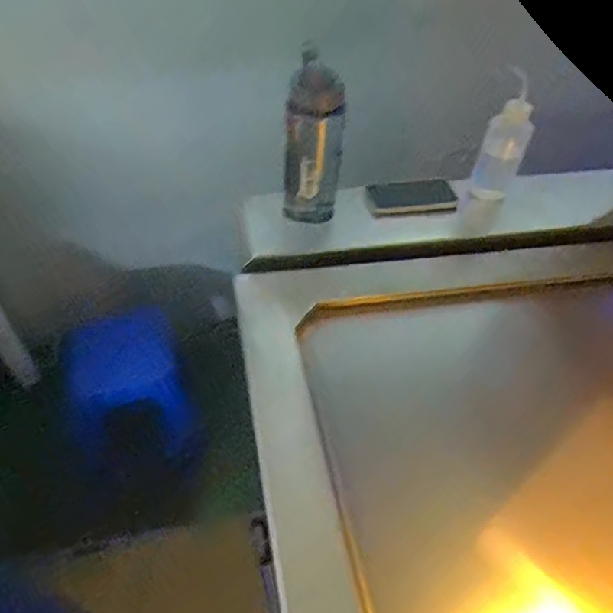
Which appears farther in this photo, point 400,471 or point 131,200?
point 131,200

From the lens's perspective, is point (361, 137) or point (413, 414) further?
point (413, 414)

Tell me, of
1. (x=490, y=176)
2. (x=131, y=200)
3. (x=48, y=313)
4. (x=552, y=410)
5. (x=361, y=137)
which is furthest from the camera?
(x=48, y=313)

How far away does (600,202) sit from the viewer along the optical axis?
3.635 ft

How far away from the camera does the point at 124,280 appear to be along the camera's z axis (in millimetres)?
1669

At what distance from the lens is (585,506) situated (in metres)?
0.97

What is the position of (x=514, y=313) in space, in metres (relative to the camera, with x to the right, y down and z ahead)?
(0.407, 0.014, 0.997)

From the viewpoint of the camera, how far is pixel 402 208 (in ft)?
3.01

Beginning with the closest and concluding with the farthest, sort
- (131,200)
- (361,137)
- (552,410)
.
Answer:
(361,137)
(552,410)
(131,200)

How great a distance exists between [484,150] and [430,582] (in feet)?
2.75

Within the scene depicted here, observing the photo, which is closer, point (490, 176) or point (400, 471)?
point (490, 176)

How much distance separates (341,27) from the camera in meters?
0.68

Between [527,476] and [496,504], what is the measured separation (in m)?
0.08

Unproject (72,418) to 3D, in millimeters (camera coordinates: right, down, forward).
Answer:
(-593, 284, 1296)

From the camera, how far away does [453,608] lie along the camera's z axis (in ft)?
3.26

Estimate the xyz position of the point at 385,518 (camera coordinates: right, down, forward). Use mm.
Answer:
(166, 445, 1072)

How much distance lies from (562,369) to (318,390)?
0.48m

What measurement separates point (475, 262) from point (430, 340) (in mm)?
202

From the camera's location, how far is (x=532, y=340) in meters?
1.00

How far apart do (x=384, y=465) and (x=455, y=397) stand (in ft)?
0.68

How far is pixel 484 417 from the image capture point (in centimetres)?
104.6

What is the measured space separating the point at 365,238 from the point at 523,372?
422 millimetres

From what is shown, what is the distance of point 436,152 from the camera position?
87.7cm
